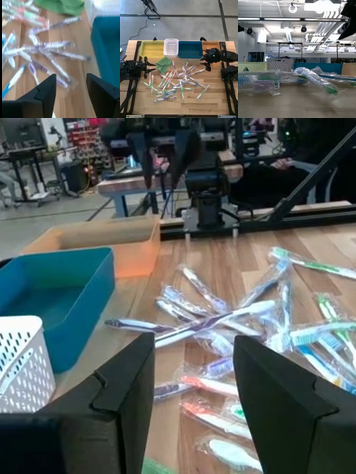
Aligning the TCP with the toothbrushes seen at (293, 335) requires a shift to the right.
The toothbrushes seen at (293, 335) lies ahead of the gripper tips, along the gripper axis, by 21.7cm.
